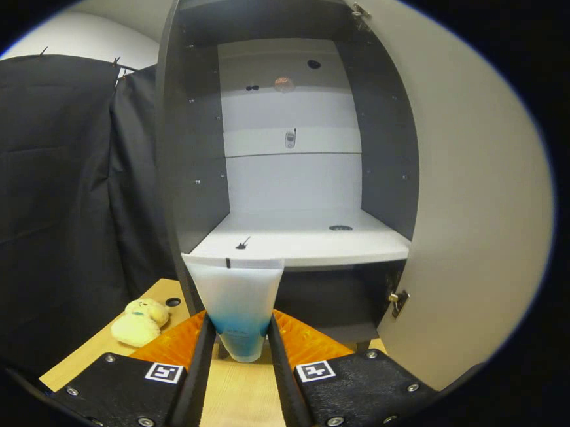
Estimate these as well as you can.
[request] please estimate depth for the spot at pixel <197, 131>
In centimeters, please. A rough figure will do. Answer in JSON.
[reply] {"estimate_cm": 33}
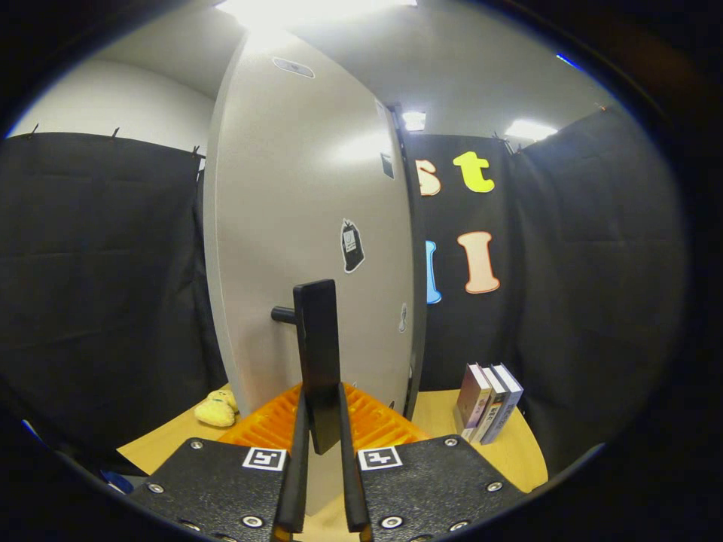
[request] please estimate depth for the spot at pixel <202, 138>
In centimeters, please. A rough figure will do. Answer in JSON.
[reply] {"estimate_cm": 127}
